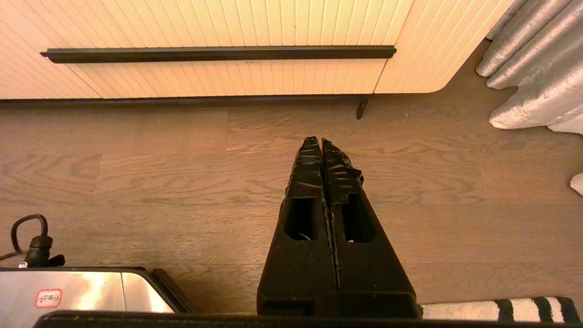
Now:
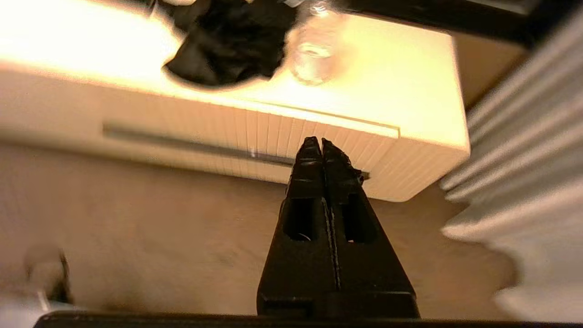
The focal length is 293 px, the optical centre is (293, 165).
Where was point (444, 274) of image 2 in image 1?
[499, 172]
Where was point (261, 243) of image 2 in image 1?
[277, 174]
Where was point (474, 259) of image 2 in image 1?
[533, 149]
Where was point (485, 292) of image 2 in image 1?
[553, 184]
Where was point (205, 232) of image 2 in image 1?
[211, 173]
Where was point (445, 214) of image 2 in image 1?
[490, 105]
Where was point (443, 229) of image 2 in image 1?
[492, 120]
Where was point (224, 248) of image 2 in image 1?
[235, 186]
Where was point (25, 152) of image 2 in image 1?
out of view
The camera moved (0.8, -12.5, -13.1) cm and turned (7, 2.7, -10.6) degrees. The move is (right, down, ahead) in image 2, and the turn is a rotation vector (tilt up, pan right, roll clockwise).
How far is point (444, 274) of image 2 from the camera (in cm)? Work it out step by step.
In image 1: (499, 172)
Lens distortion: small
With the camera's turn undone = (499, 172) rotated by (-7, -2.7, 10.6) degrees = (475, 243)
Parallax in x = 475 - 444 = 31 px
Pixels from centre = 475 - 293 = 182 px
Depth = (focal length · move right - pixels from centre · move ahead) / parallax = (293 · 0.8 - 182 · (-13.1)) / 31 = (234.4 - (-2384.2)) / 31 = 2618.6 / 31 = 84.5 cm
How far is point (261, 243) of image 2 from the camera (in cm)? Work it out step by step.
In image 1: (277, 174)
Lens distortion: small
With the camera's turn undone = (277, 174) rotated by (-7, -2.7, 10.6) degrees = (258, 206)
Parallax in y = 206 - 243 = -37 px
Pixels from centre = 206 - 165 = 41 px
Depth = (focal length · move down - pixels from centre · move ahead) / parallax = (293 · (-12.5) - 41 · (-13.1)) / (-37) = (-3662.5 - (-537.1)) / (-37) = -3125.4 / (-37) = 84.5 cm
